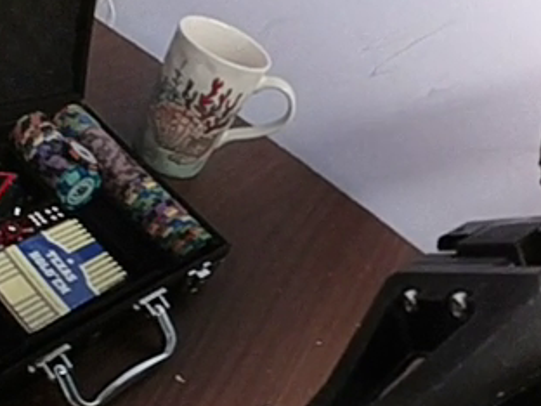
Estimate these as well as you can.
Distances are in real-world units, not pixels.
### How far off is the spot at 397,134 from the spot at 496,196? Use a full sentence.
The direct distance between the spot at 496,196 and the spot at 397,134 works out to 0.149m.

### Report the depth value at the spot at 136,382. Use a full sentence.
The picture puts the spot at 136,382 at a depth of 0.372m.

### Give me the direct distance from the spot at 136,382 to the spot at 453,207. Use a full sentence.
The estimated distance from the spot at 453,207 to the spot at 136,382 is 0.500m.

### Ranking the spot at 397,134 and the spot at 127,177 by distance from the camera, which comes out farther? Use a full sentence.
Between the spot at 127,177 and the spot at 397,134, the one that lies farther from the camera is the spot at 397,134.

### The spot at 127,177 from the spot at 115,262, distance? Use a full sentence.
Measured point to point, the spot at 127,177 and the spot at 115,262 are 0.088m apart.

### How far away from the viewer does the spot at 496,196 sit? Use a full sentence.
The distance from the camera to the spot at 496,196 is 0.702m.

### For my depth test, please say which of the spot at 453,207 and the spot at 115,262 is the farther object. Use a full sentence.
Of the pair the spot at 453,207 and the spot at 115,262, the one farther out is the spot at 453,207.

### Camera-to-spot at 479,78 range? Use a full sentence.
Along the camera's viewing axis, the spot at 479,78 is 0.663m out.

